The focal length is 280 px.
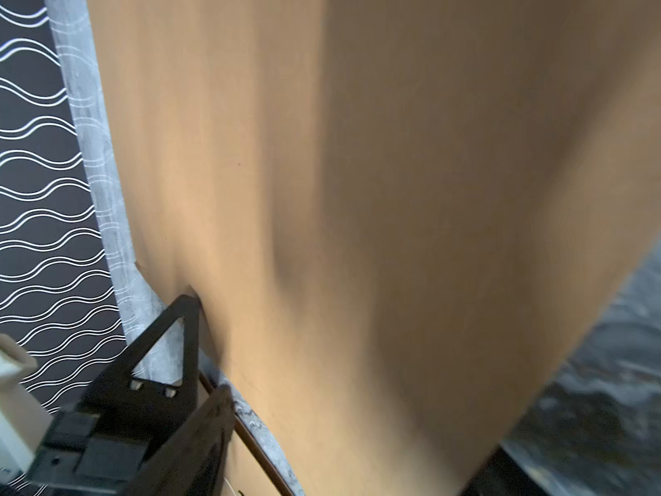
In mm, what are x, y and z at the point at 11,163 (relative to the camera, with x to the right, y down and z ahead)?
(-457, -113, 398)

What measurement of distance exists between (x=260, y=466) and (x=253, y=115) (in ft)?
0.773

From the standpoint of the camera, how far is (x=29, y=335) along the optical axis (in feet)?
1.632

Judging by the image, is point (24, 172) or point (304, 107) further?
point (24, 172)

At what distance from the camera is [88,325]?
1.828 feet

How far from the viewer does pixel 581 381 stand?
62 mm

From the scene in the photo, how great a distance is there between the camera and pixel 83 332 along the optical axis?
55.7cm

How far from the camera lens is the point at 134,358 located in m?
0.201

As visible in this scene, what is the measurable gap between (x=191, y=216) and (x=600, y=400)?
19.0 centimetres

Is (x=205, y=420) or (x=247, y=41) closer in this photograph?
(x=205, y=420)

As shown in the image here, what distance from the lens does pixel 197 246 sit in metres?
0.182

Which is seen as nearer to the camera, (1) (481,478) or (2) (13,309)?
(1) (481,478)

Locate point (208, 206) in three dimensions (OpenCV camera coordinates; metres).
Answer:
(-0.068, -0.022, 0.154)

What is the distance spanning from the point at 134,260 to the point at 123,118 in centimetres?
16.5

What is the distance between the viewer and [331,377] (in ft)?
0.408

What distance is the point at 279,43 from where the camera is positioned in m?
0.090

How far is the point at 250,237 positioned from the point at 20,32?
1.627 ft

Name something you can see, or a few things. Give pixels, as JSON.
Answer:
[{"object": "brown sheet", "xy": [379, 172]}]
